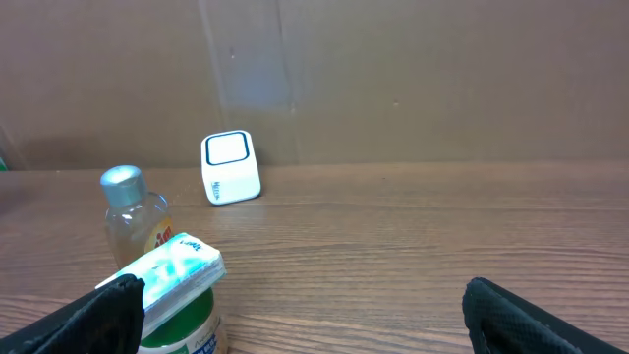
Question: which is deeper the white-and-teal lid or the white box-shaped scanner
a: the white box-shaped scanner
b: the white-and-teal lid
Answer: a

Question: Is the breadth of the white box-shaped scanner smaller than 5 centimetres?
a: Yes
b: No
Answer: b

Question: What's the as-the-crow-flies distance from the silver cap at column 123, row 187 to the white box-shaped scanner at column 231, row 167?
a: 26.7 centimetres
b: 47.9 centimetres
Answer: a

